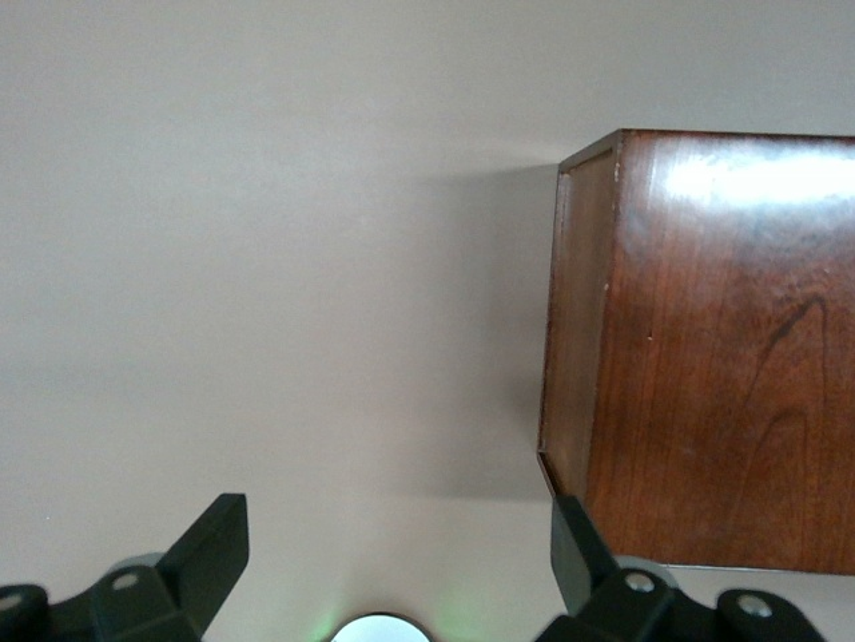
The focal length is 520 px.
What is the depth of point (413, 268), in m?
0.599
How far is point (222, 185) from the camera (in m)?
0.589
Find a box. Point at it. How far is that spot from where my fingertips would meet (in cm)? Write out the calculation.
Where the fingertips would meet: at (399, 522), depth ≈ 16.4 cm
Box: at (722, 348), depth ≈ 39.1 cm
Forward = object depth - fingertip depth = 39.1 - 16.4 = 22.7 cm
Right of the fingertips ≈ 23.1 cm
Down from the fingertips ≈ -4.6 cm
Total distance = sqrt(forward^2 + right^2 + down^2) = sqrt(22.7^2 + 23.1^2 + (-4.6)^2) = 32.7 cm
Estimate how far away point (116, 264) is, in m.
0.608
